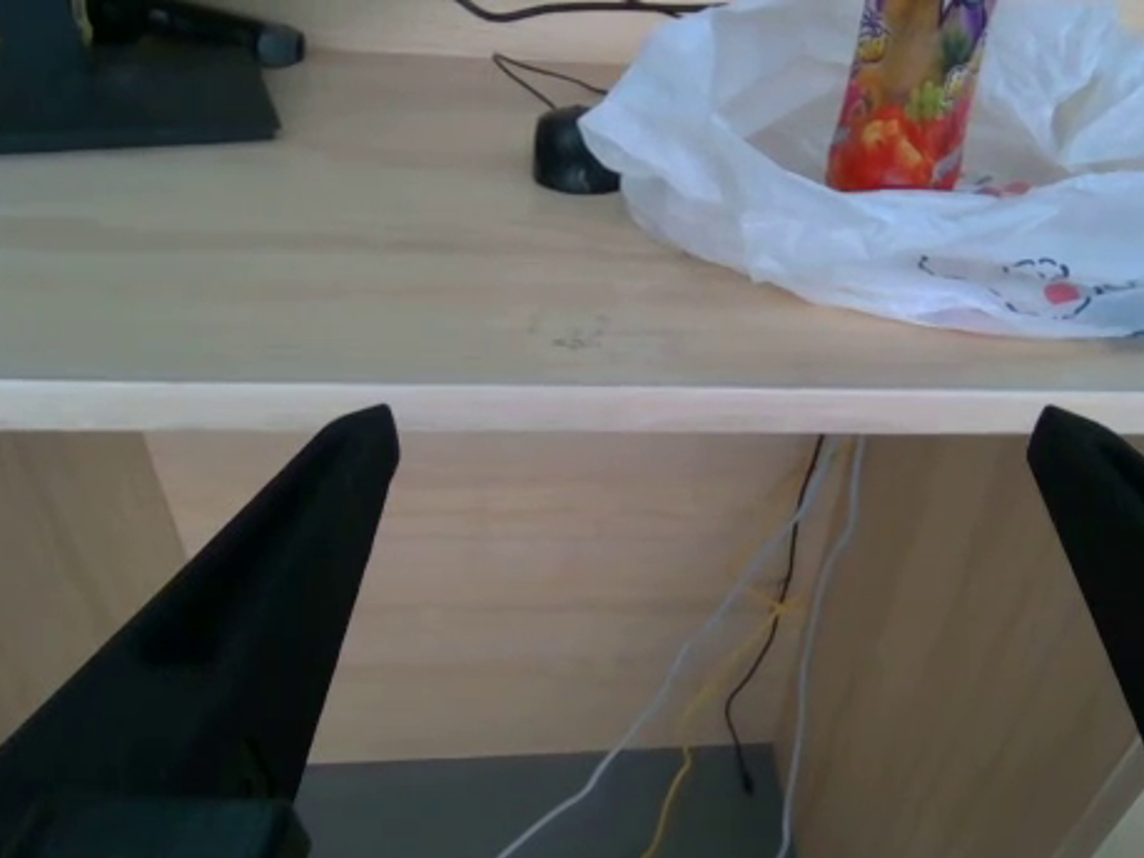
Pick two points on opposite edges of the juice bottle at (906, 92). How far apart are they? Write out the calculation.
Real size: about 5.6 cm
Edge pixels: (850, 81), (970, 106)
Size in the image = sqrt((970 - 850)^2 + (106 - 81)^2) = 123 px
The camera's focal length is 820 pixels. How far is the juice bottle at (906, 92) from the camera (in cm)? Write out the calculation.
Distance = focal length * real size / size in the image = 820 * 5.6 / 123 = 37.3 cm
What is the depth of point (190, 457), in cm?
79.8
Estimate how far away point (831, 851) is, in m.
0.95
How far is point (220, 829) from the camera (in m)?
0.06
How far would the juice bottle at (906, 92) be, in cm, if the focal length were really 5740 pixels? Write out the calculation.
Distance = focal length * real size / size in the image = 5740 * 5.6 / 123 = 261.3 cm
